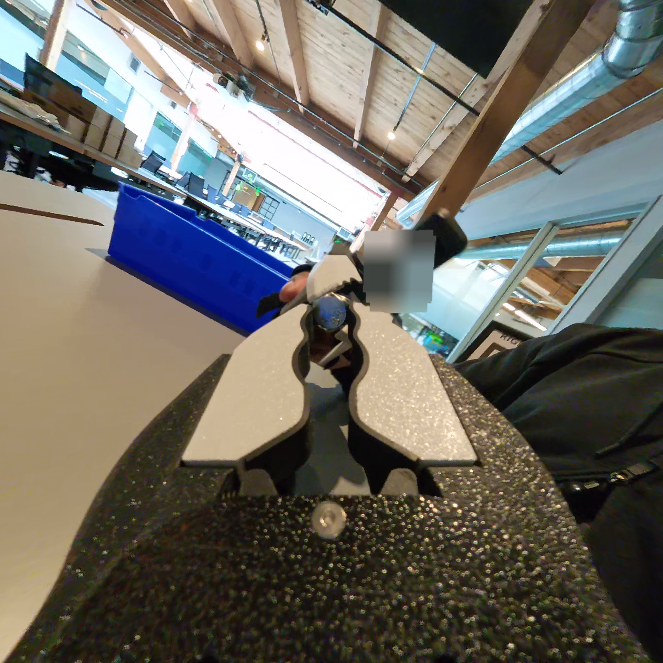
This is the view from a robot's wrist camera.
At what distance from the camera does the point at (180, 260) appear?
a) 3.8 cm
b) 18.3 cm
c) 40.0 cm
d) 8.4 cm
c

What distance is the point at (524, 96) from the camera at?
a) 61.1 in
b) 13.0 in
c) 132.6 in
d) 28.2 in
a

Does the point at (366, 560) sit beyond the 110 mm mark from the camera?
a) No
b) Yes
a

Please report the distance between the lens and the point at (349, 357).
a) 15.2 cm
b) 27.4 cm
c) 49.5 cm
b

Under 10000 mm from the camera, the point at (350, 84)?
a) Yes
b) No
a

